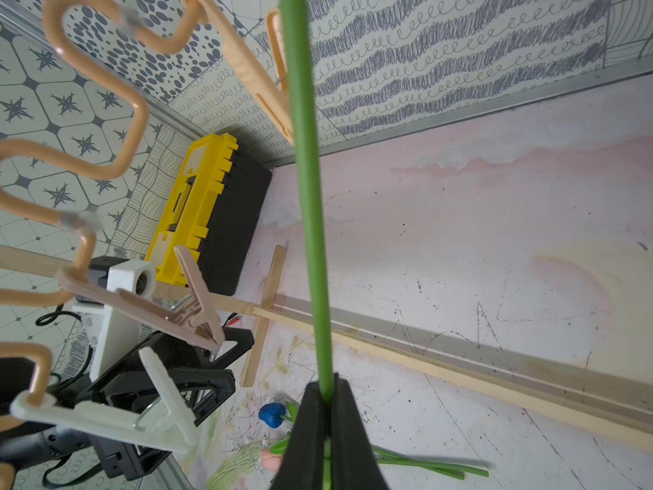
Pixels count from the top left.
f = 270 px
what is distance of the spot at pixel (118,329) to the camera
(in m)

around 0.217 metres

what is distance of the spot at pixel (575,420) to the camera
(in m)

around 0.232 metres

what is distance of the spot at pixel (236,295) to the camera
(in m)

around 0.682 metres

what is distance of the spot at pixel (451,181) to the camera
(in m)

around 0.416 metres

